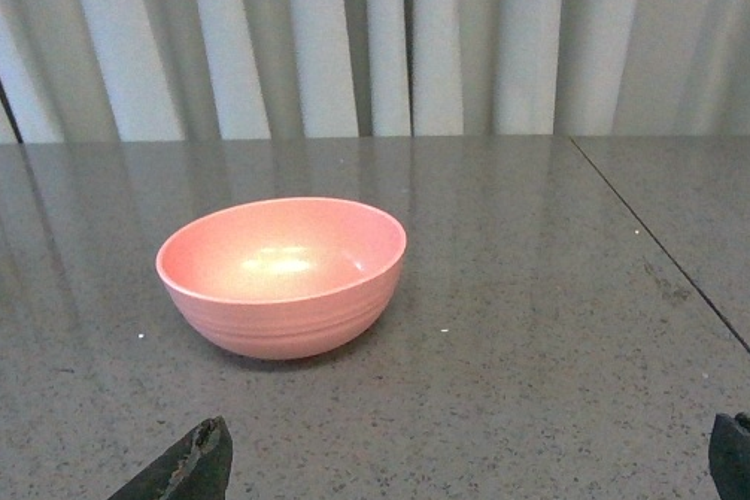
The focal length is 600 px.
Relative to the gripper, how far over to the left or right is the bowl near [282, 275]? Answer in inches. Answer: 3.6 to the left
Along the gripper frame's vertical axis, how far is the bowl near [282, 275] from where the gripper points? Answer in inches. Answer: 4.7 down
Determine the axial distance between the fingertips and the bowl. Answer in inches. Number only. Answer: 11.0
